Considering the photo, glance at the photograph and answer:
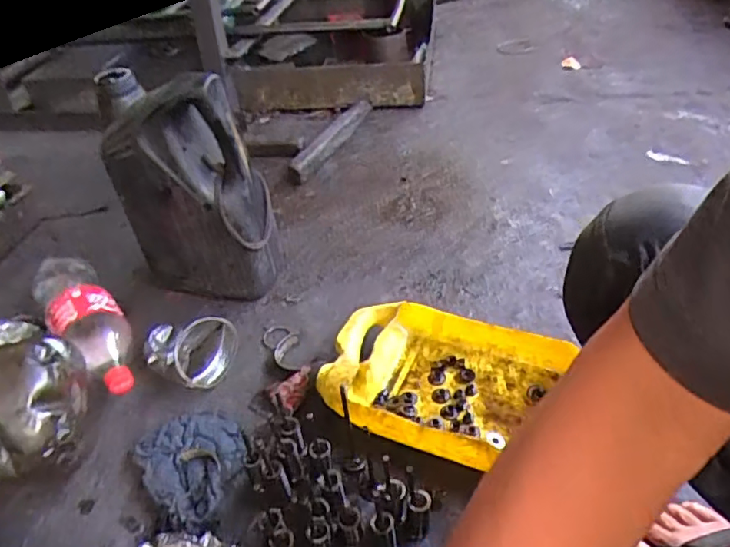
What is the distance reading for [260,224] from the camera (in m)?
0.804

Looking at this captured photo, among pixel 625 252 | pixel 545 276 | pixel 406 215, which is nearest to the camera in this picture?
pixel 625 252

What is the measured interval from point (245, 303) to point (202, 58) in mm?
684

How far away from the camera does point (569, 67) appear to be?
1.419 meters

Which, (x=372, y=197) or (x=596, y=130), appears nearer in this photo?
(x=372, y=197)

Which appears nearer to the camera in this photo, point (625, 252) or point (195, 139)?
point (625, 252)

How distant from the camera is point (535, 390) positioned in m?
0.683

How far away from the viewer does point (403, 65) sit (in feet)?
4.163

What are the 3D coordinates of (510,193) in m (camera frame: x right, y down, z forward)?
(0.266, -0.146, 1.016)

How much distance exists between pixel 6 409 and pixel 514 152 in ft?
3.088

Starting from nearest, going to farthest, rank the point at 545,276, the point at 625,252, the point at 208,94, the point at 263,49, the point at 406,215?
the point at 625,252, the point at 208,94, the point at 545,276, the point at 406,215, the point at 263,49

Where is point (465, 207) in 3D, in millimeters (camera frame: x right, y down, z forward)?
(181, -120, 1006)

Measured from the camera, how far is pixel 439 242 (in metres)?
0.934

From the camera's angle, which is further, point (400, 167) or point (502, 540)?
point (400, 167)

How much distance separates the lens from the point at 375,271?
905 millimetres

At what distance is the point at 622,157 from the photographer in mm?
1078

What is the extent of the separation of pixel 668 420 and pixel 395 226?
750 mm

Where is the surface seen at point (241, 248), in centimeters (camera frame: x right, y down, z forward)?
(-17.9, -3.6, 80.9)

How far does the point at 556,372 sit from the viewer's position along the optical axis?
27.56 inches

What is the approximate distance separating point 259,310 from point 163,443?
0.802 ft

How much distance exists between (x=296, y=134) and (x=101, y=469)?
0.785 metres

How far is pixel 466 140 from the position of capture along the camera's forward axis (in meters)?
1.184

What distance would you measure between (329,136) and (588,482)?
999mm
